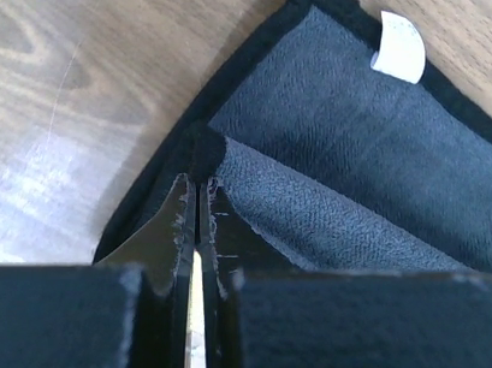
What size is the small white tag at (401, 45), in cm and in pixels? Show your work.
Actual span ≈ 2.1 cm
Endpoints: (395, 75), (407, 20)
Span in pixels = √((407 - 395)² + (75 - 20)²) = 56 px
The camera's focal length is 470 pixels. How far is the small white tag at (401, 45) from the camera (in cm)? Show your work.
Distance from the camera = focal length × actual span / span in pixels = 470 × 2.1 / 56 = 17.6 cm
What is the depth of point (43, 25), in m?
0.17
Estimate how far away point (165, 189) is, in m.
0.19
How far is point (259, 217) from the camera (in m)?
0.18
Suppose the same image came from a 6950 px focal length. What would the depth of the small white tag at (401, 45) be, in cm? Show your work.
Distance from the camera = focal length × actual span / span in pixels = 6950 × 2.1 / 56 = 260.6 cm
